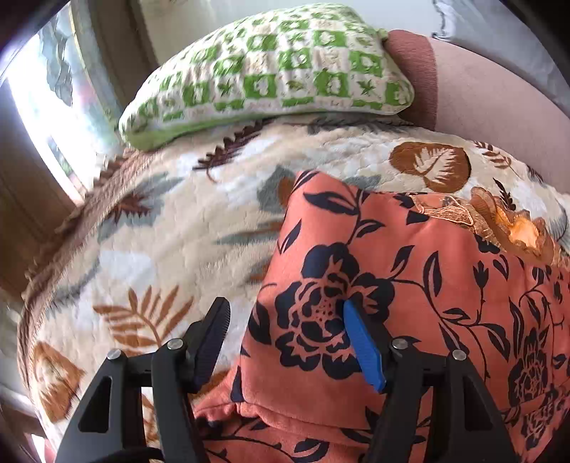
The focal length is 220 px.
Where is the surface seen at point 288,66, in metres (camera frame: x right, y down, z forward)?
(0.006, -0.235, 0.217)

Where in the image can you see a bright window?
(39, 118)

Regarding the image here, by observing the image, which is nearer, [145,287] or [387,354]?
[387,354]

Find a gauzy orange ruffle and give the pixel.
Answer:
(506, 221)

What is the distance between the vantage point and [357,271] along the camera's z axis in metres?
0.121

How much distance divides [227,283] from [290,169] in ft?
0.448

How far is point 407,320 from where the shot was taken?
10.4cm

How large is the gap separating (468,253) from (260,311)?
0.151 m

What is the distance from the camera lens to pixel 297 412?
0.087 m

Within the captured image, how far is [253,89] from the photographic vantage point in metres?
0.241

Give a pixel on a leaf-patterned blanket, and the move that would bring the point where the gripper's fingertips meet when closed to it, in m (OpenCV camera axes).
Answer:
[160, 232], offset (-0.128, -0.048, 0.070)

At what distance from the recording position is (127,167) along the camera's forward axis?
0.322 m

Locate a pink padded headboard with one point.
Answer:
(498,100)

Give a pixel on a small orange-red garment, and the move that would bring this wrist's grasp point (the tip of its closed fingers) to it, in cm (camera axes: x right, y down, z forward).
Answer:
(410,285), offset (7.6, -1.0, -1.6)

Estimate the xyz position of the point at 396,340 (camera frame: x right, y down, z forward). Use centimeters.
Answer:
(4.5, 3.9, 7.4)

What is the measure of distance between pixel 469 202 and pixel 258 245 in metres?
0.207

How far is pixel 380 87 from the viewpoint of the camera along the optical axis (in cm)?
21.4

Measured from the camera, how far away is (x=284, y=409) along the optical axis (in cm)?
8.8

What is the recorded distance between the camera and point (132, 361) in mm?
63

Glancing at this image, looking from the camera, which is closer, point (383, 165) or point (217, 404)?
point (217, 404)

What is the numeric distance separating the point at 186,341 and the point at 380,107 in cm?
33.3

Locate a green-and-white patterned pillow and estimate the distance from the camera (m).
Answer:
(267, 75), 0.227 m

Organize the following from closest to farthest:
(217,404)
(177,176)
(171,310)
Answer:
(217,404) → (171,310) → (177,176)
